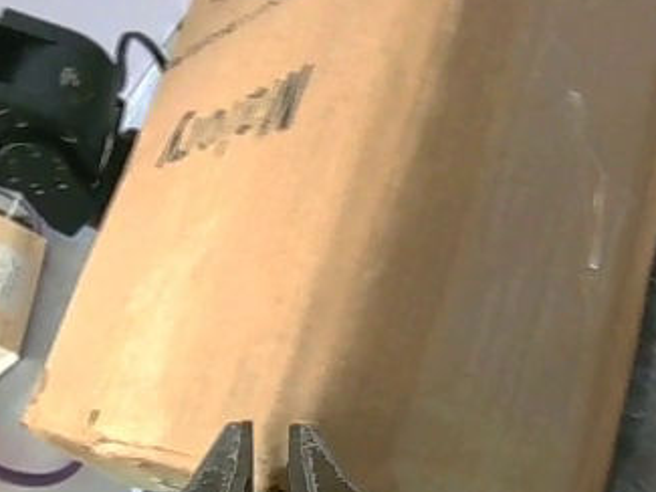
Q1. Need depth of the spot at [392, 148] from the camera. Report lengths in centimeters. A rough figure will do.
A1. ~17 cm

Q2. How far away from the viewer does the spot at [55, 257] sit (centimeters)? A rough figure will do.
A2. ~71 cm

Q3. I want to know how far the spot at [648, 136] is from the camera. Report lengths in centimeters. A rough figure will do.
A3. ~22 cm

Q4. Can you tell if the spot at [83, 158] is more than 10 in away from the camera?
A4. yes

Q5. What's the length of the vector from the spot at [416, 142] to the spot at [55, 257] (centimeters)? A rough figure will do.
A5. ~60 cm

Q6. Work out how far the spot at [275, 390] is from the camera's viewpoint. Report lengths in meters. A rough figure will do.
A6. ~0.16 m

